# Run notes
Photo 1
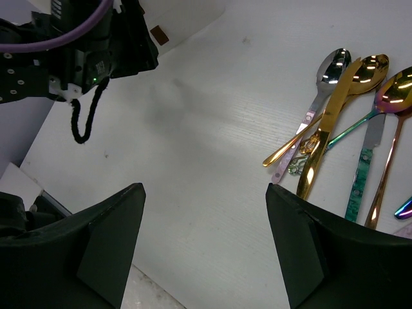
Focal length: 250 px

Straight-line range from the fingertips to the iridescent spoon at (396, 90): 11.6 in.
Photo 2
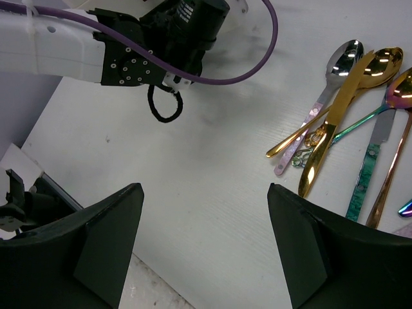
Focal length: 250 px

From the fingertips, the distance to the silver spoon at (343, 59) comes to 12.1 in.
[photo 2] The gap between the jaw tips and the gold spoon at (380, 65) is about 12.2 in.
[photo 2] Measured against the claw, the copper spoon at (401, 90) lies right.
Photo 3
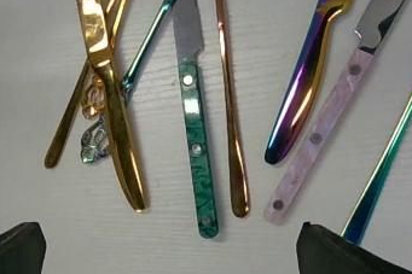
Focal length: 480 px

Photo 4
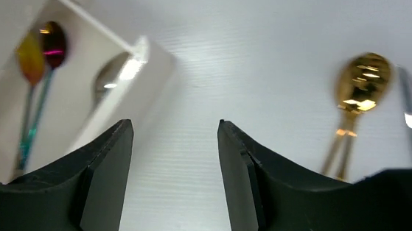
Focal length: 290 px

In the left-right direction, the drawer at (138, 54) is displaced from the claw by 1.2 in to the left.
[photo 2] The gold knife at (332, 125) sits 10.0 in from the gripper's fingertips.
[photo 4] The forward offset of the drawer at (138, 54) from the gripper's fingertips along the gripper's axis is 3.8 in.
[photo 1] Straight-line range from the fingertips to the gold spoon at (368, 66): 12.1 in.
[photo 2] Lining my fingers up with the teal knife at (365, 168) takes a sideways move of 7.7 in to the right.
